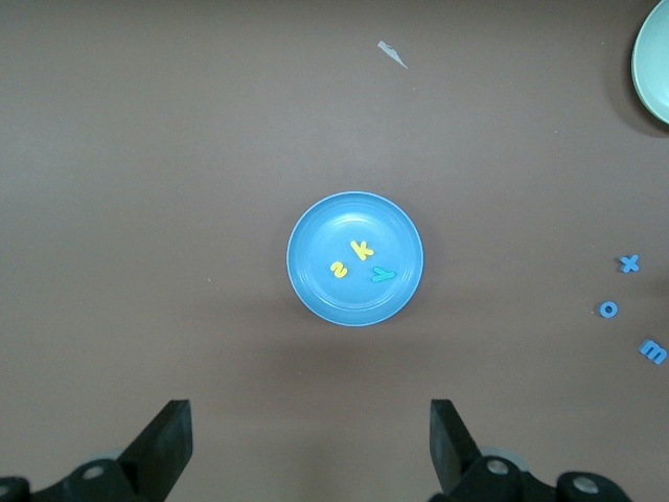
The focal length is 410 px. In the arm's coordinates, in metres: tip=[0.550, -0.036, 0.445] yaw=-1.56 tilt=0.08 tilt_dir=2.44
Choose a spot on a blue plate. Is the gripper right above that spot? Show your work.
Blue plate: at (353, 256)
Going straight down, the gripper lands at: (345, 254)
Gap right in the picture ≈ 0.012 m
Gap up in the picture ≈ -0.004 m
Picture right, in the arm's axes = (cos(yaw), sin(yaw)) = (cos(-1.56), sin(-1.56)) = (0.011, -1.000)
Picture up, in the arm's axes = (-sin(yaw), cos(yaw)) = (1.000, 0.011)
Move = gap right × picture right + gap up × picture up = 0.012 × (0.011, -1.000) + (-0.004) × (1.000, 0.011) = (-0.004, -0.012) m
Target = tip + move = (0.550, -0.036) + (-0.004, -0.012) = (0.546, -0.048) m
Distance to move = √((-0.004)² + (-0.012)²) = 0.013 m
Lined up (within 0.02 m)? 0.013 < 0.02, so yes
